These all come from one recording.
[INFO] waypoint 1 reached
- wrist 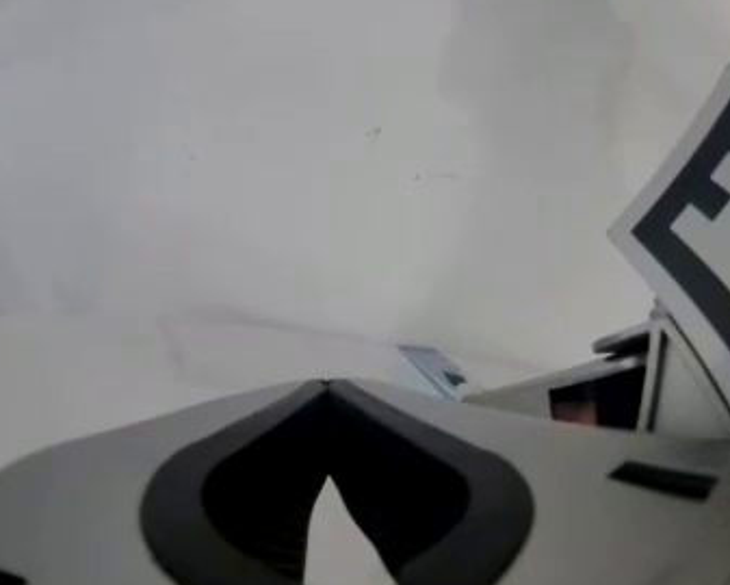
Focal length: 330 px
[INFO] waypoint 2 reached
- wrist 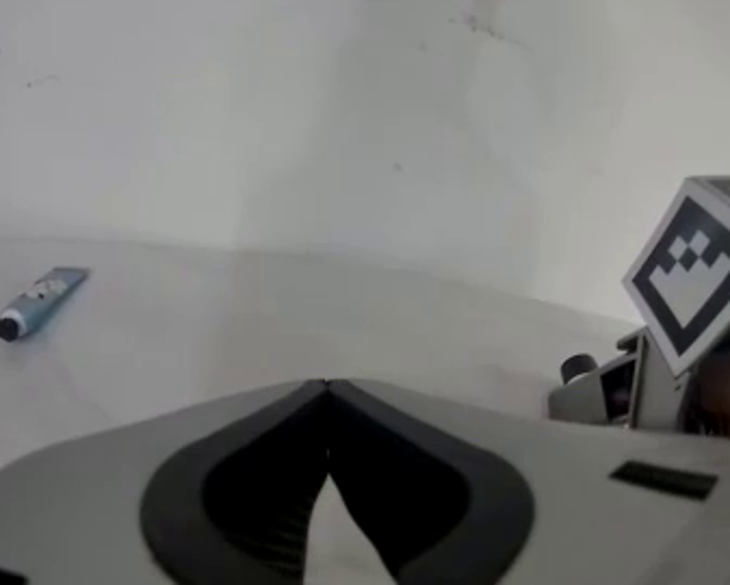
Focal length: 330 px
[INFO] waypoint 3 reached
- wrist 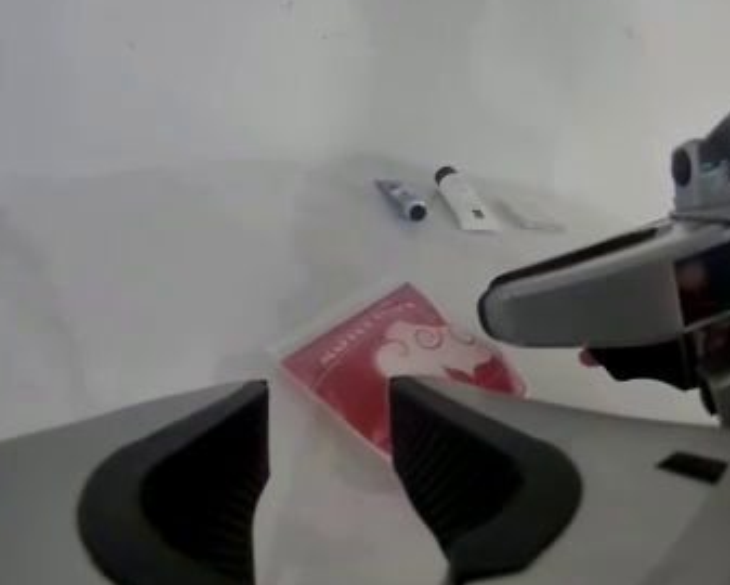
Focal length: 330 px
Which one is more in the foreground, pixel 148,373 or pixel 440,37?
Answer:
pixel 148,373
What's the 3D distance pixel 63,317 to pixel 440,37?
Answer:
approximately 51.6 centimetres
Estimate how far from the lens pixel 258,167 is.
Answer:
approximately 36.9 centimetres
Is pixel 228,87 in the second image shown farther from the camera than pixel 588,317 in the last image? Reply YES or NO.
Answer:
YES
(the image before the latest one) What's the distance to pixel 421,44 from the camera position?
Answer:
approximately 29.2 centimetres
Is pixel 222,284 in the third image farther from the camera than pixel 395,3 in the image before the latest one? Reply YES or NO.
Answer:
NO
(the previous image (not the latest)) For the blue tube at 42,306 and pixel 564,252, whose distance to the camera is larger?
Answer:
pixel 564,252
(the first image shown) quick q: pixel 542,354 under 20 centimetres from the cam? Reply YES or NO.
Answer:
NO
